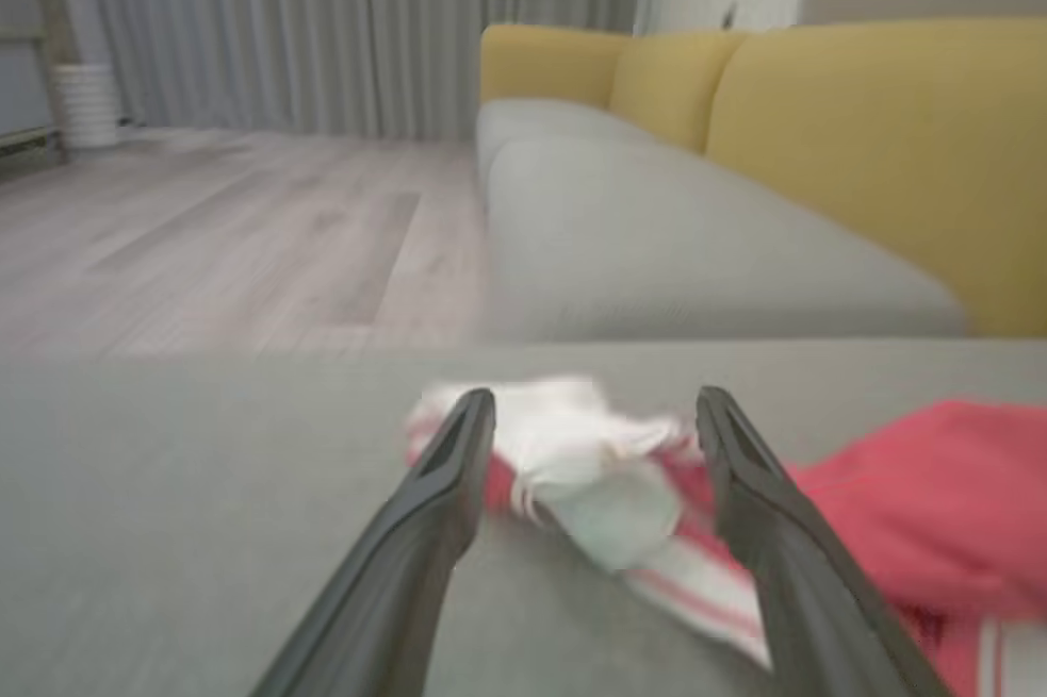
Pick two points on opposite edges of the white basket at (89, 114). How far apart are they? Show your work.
True span ≈ 34.9 cm
Edges: (82, 64), (94, 147)
Apparent span = sqrt((94 - 82)^2 + (147 - 64)^2) = 84 px
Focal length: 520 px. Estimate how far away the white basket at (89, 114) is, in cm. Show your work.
Distance = focal length * true span / apparent span = 520 * 34.9 / 84 = 216.0 cm
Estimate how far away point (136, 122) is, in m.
2.908
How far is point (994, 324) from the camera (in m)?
0.654
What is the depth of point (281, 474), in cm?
22.1
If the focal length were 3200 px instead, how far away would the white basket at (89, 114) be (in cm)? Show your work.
Distance = focal length * true span / apparent span = 3200 * 34.9 / 84 = 1329.5 cm
